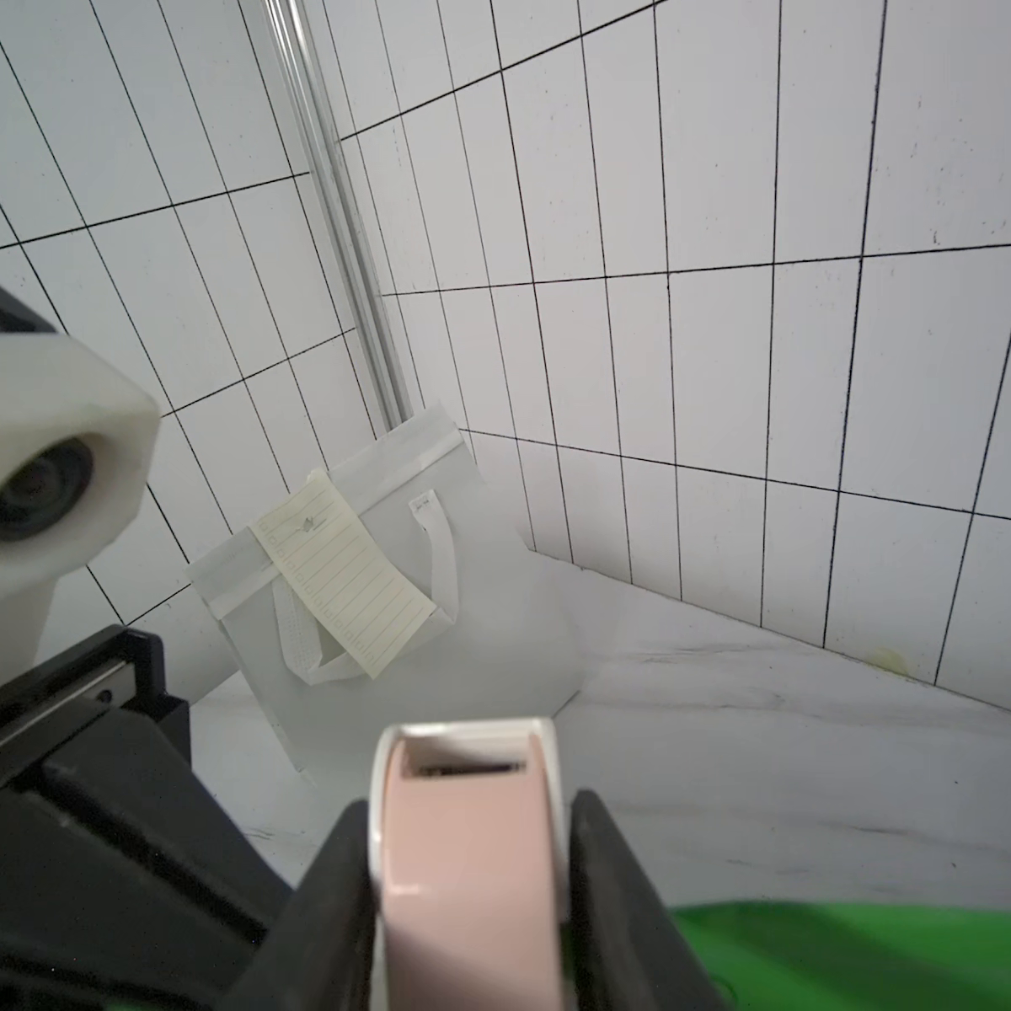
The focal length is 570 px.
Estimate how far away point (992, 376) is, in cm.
34.0
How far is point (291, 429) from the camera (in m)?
0.69
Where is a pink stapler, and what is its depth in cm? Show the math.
Pixel: (468, 839)
Opposite edges: (367, 867), (569, 863)
Apparent size = √((569 − 367)² + (867 − 863)²) = 202 px
True size ≈ 2.8 cm
Distance = focal length × true size ÷ apparent size = 570 × 2.8 ÷ 202 = 7.9 cm
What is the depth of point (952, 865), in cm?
33.5
